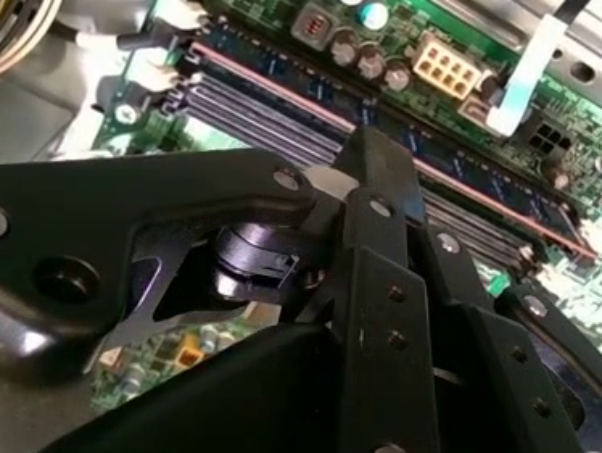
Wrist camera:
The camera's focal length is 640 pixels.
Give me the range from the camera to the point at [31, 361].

Approximately 0.068 metres.

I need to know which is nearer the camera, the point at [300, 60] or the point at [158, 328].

The point at [158, 328] is the nearer one.

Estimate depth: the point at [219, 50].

Estimated at 0.166 metres.

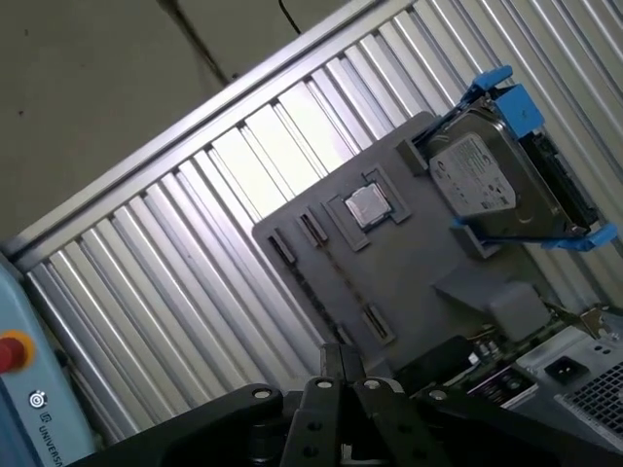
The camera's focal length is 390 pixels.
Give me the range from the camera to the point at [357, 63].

Approximately 0.370 metres.

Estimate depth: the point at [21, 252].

Estimated at 0.386 metres.

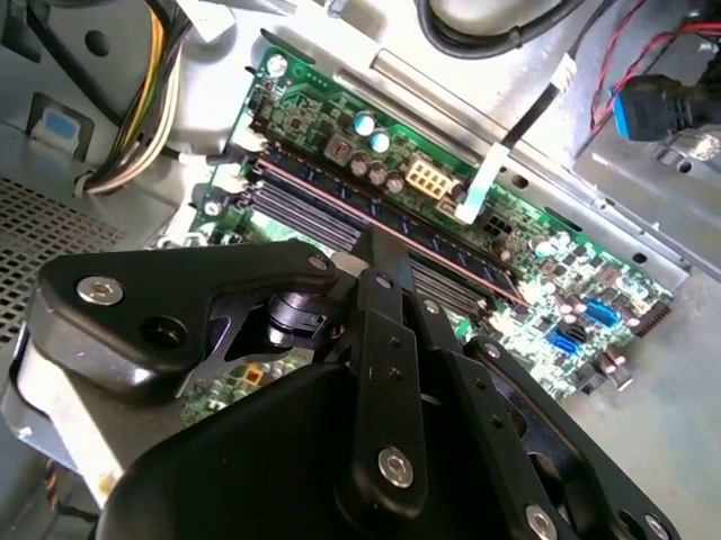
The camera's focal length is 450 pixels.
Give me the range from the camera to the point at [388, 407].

Approximately 0.073 metres.

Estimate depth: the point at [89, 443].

Estimated at 0.062 metres.

